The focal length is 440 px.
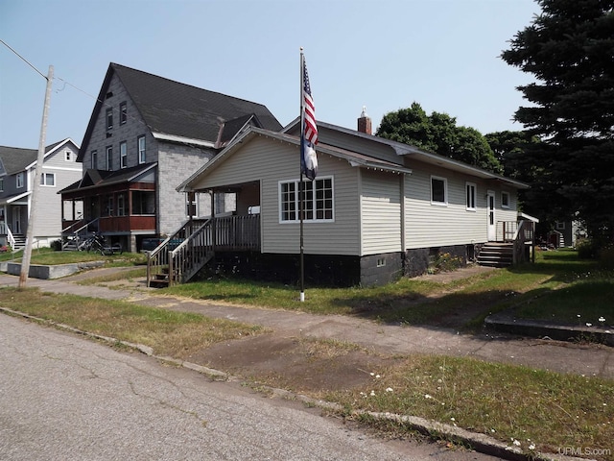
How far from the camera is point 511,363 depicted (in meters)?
5.79

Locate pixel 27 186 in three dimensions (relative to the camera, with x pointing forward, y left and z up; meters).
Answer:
(39.03, 24.57, 3.84)

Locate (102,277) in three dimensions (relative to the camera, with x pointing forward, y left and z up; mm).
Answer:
(18188, 8386, -1905)

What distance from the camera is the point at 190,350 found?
23.5 ft

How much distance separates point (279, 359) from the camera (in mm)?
6488

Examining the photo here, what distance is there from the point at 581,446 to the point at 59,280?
63.9 ft

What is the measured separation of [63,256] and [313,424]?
76.7ft

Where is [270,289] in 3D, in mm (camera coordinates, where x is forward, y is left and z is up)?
(13078, 1087, -1737)

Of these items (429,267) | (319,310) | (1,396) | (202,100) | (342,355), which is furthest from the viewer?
(202,100)

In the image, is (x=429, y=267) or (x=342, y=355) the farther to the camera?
(x=429, y=267)

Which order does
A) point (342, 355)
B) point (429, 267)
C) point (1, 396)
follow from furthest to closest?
point (429, 267) → point (342, 355) → point (1, 396)

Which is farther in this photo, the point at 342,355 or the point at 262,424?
the point at 342,355

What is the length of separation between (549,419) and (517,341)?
3005 millimetres

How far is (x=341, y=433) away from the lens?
4152 millimetres

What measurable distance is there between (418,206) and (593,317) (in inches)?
340

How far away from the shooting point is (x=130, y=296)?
1338 cm

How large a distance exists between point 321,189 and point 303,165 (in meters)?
2.84

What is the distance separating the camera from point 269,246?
1491 centimetres

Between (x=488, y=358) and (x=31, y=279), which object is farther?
(x=31, y=279)

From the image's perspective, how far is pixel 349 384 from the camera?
210 inches

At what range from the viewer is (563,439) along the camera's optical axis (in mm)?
3680

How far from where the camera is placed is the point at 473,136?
35719mm

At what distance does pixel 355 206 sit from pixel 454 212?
22.9ft
